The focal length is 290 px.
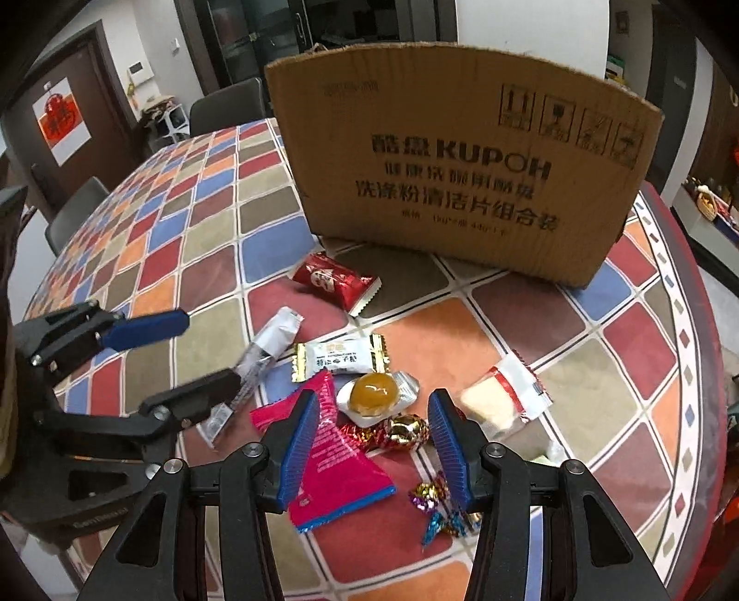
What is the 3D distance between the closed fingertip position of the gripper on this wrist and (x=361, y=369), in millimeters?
37

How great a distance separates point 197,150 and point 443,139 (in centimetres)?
69.5

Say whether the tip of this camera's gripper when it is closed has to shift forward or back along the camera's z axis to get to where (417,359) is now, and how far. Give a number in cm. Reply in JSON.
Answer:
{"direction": "forward", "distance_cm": 4.1}

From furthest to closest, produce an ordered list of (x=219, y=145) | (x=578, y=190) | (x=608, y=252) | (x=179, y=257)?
(x=219, y=145), (x=179, y=257), (x=608, y=252), (x=578, y=190)

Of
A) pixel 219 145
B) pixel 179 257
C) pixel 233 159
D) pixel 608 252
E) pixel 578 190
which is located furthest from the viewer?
pixel 219 145

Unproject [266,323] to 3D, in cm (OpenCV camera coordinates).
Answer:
(-7.9, 0.3, 19.8)

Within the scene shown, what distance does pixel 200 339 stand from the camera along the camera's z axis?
19.9 cm

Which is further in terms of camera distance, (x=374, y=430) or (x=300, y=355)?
(x=300, y=355)

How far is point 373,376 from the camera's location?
0.504 feet

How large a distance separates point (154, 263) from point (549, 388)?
414mm

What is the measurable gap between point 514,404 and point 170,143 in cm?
232.3

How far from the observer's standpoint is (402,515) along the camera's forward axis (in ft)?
0.404

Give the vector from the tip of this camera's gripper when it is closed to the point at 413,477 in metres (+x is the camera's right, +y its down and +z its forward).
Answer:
(0.020, 0.048, 0.005)

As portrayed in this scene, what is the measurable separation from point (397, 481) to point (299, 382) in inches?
3.21

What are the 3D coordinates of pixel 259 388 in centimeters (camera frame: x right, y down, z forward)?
(-7.5, 4.5, 17.2)

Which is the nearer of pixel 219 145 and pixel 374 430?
pixel 374 430

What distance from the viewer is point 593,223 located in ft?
0.419

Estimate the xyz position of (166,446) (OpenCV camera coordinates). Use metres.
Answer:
(-0.080, 0.049, 0.080)

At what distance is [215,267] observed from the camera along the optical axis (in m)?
0.242

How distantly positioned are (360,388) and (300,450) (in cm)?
6.5

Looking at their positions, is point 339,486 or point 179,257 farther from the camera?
point 179,257

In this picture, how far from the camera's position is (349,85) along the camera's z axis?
0.377ft

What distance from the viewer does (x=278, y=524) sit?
12.4 centimetres

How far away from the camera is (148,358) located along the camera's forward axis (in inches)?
7.68

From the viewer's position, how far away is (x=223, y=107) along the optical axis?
1.979ft

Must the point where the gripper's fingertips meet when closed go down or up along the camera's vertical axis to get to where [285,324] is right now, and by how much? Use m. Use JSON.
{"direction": "up", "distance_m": 0.033}

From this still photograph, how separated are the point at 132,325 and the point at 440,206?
0.656 feet
